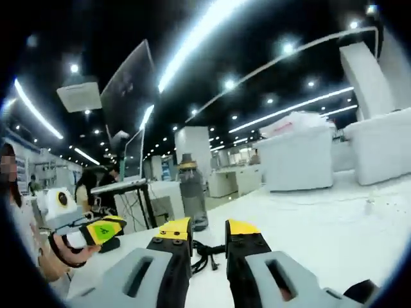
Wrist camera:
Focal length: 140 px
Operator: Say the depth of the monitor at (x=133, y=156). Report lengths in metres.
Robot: 0.644
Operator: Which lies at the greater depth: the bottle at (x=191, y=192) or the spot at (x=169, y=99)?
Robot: spot at (x=169, y=99)
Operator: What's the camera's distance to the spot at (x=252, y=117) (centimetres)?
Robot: 528.1
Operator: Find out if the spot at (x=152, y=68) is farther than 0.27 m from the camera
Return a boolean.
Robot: true
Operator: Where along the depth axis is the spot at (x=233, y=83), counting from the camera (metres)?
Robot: 2.963
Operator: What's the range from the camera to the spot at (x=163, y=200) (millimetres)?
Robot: 1846
